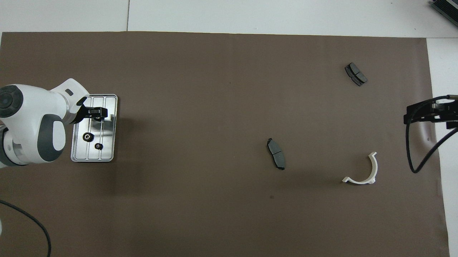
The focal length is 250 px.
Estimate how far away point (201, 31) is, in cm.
93.4
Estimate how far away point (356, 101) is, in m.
0.90
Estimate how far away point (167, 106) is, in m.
0.89
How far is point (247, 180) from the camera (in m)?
0.85
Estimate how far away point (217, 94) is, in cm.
89.7
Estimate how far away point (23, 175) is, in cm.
84.9
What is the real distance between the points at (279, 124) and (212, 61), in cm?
34.1
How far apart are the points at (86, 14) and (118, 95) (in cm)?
35.7
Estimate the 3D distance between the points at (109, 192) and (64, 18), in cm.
68.6
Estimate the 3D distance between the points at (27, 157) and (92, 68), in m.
0.46
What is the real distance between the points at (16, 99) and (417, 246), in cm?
121.4
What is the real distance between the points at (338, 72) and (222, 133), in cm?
48.9
